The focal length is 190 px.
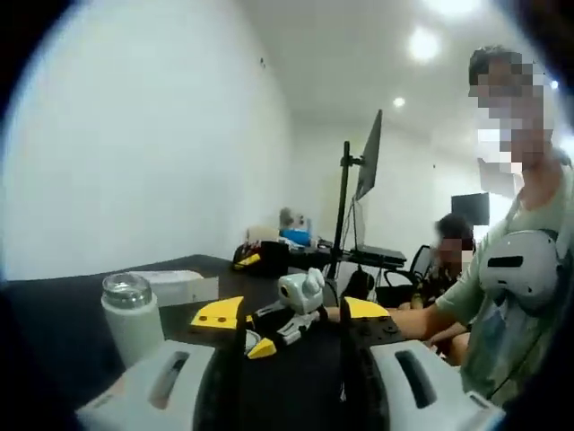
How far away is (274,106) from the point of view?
1730mm

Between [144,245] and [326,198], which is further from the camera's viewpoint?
[326,198]

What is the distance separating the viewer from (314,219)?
98.81 inches

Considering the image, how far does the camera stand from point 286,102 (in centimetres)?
207.8

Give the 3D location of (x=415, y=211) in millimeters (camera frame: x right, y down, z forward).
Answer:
(1759, -61, 2248)

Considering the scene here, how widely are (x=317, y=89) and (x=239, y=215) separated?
5.379ft

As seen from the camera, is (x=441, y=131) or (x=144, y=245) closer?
(x=144, y=245)

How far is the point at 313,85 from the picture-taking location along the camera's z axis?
1736mm

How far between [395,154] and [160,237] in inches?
109.80

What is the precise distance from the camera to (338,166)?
8.007 ft

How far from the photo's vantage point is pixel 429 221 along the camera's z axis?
219.8 centimetres

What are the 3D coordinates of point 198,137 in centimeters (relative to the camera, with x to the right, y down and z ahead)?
(-44.8, -38.0, 79.3)

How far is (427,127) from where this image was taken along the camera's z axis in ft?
6.485

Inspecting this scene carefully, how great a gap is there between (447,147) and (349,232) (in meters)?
2.152

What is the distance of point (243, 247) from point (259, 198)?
0.904 metres

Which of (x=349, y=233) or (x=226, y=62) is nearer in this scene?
(x=226, y=62)

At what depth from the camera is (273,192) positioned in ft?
6.643
